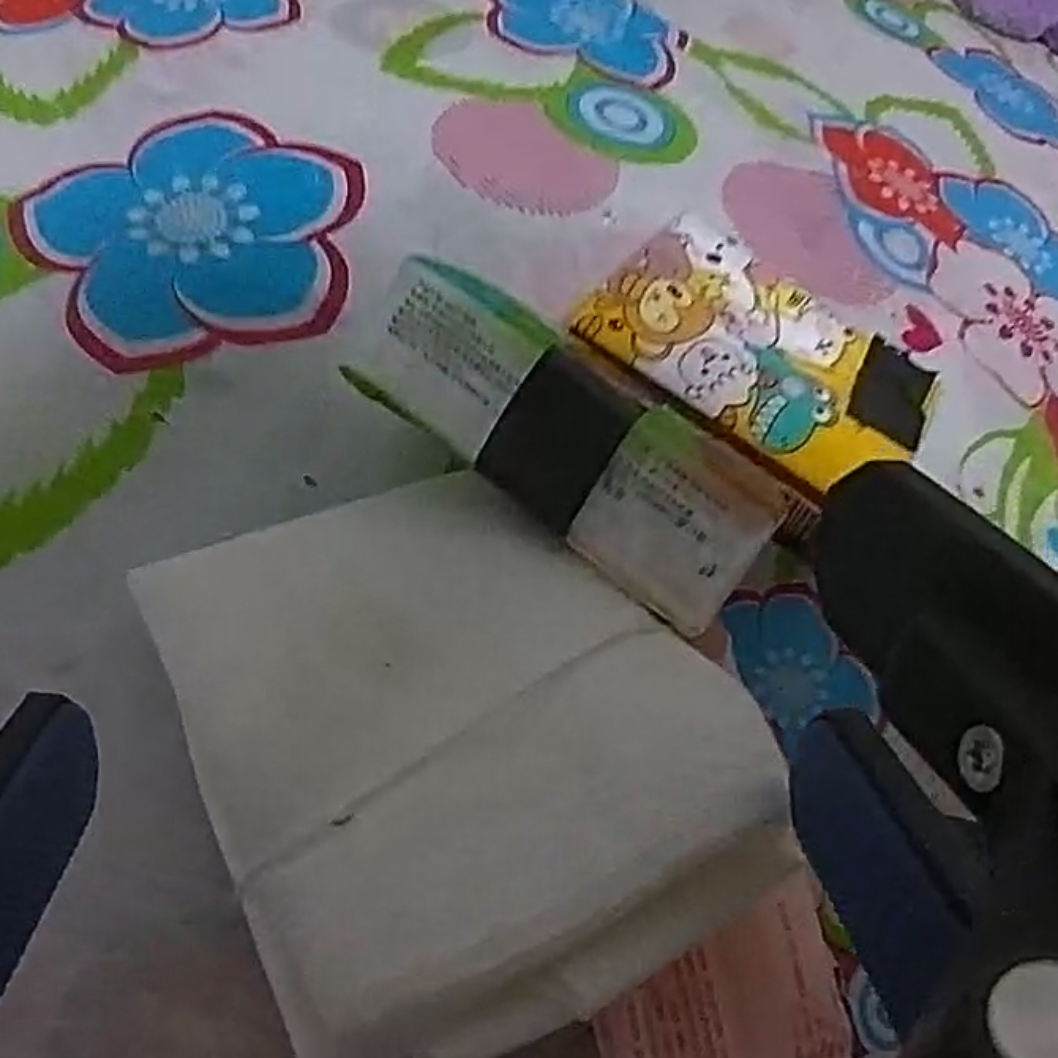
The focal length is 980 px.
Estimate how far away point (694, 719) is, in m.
0.123
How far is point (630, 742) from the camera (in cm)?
11.9
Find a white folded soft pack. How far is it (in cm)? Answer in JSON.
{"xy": [463, 760], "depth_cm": 11.9}
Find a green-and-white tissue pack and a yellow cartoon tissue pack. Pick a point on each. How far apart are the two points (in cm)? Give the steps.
Green-and-white tissue pack: at (574, 444), depth ≈ 14.3 cm
Yellow cartoon tissue pack: at (747, 349), depth ≈ 19.1 cm
Difference across the image ≈ 4.7 cm
Depth difference = 19.1 − 14.3 = 4.8 cm
Straight-line distance = √(difference across the image² + depth difference²) = √(4.7² + 4.8²) = 6.7 cm
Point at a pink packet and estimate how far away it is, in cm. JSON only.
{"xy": [724, 1052], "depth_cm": 12.1}
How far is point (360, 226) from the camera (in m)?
0.233
